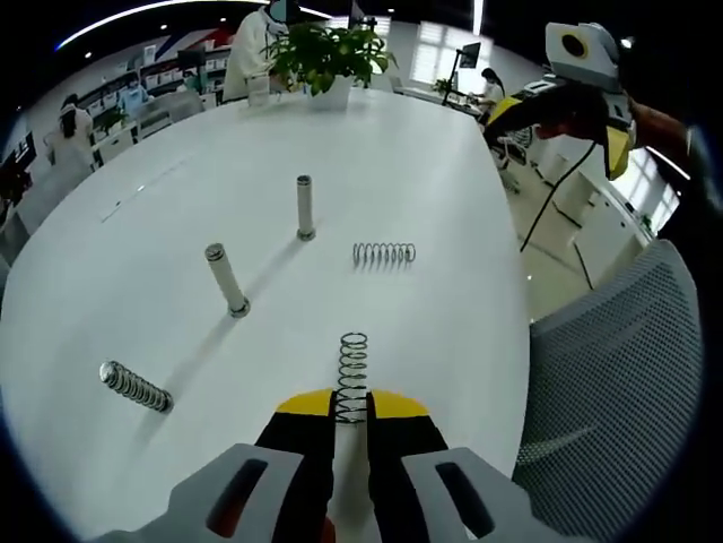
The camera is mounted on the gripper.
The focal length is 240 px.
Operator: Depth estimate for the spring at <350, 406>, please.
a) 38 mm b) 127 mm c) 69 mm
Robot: b)
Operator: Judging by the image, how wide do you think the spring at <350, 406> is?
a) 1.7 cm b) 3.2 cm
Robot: a)
